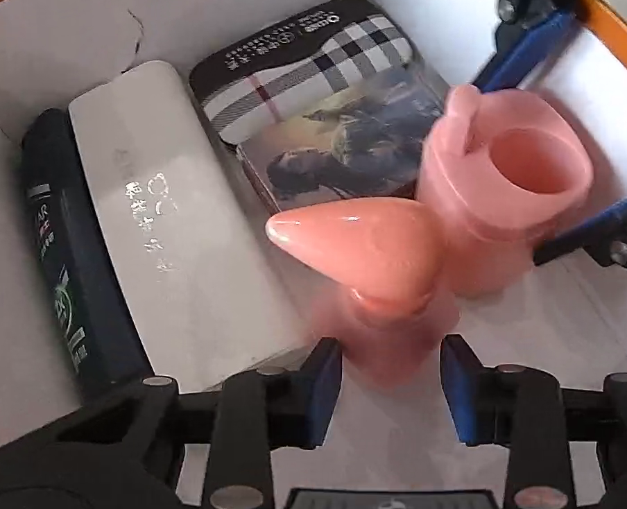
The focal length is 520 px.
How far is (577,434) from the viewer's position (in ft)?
0.283

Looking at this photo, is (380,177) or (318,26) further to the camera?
(318,26)

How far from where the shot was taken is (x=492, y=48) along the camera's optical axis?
0.178m

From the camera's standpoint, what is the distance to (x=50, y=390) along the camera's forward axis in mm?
170

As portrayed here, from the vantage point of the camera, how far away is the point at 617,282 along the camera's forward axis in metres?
0.177

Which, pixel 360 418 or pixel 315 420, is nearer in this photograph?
pixel 315 420

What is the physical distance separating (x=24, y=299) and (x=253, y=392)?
136 mm

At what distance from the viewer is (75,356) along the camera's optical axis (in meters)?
0.191

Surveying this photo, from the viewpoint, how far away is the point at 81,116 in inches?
9.09

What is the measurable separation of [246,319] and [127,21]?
0.495 feet

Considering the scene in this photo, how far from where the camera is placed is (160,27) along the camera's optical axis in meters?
0.233

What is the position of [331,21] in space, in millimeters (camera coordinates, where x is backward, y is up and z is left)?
(-251, 120, -7)

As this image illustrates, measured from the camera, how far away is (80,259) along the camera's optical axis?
201 mm

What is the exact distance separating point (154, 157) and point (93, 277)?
0.195ft

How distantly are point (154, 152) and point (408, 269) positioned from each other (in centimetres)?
15.0

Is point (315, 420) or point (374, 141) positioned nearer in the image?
point (315, 420)

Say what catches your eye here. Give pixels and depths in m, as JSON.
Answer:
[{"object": "white oblong case", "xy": [167, 206], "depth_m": 0.210}, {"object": "plaid-patterned case", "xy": [306, 61], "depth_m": 0.243}, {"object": "dark bottle", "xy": [63, 248], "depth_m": 0.203}]

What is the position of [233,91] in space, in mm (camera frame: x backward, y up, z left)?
(-240, 77, 40)
